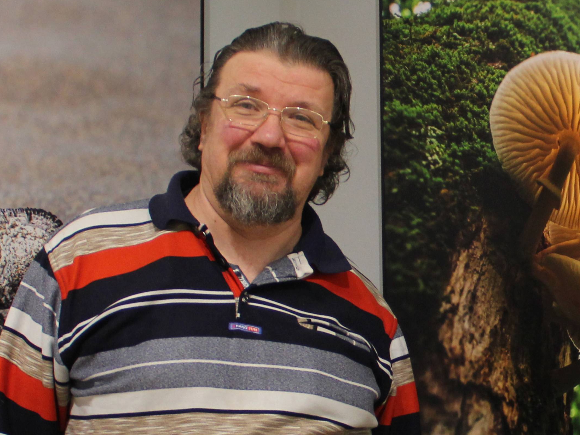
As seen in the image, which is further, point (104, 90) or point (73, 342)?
point (104, 90)

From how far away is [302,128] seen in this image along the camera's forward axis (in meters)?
1.32

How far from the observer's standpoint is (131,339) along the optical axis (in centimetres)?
122

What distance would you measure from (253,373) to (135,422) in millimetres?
154

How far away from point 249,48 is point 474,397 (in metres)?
0.66

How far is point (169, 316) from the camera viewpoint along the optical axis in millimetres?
1229

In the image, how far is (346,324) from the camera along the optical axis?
51.5 inches

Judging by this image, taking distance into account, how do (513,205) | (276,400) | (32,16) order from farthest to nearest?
(32,16)
(513,205)
(276,400)

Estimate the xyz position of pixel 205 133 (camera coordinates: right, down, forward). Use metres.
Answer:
(-0.12, -0.12, 1.39)

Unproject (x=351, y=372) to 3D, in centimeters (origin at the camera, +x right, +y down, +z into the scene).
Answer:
(9, 22, 127)

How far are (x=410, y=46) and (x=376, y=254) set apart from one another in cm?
39

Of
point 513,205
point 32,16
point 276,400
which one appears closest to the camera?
point 276,400

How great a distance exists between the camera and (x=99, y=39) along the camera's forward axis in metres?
1.75

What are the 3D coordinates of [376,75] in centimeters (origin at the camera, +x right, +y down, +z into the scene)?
(17, -27, 174)

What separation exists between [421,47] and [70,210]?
673 millimetres

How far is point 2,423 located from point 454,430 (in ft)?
2.30

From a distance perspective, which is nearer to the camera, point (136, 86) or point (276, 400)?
point (276, 400)

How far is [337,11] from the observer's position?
6.07 feet

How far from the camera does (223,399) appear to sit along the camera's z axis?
1.19 m

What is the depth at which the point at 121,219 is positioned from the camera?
4.30 feet

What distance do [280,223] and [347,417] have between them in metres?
0.28

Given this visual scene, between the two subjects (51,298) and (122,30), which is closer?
(51,298)

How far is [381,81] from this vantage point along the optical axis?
1684 millimetres
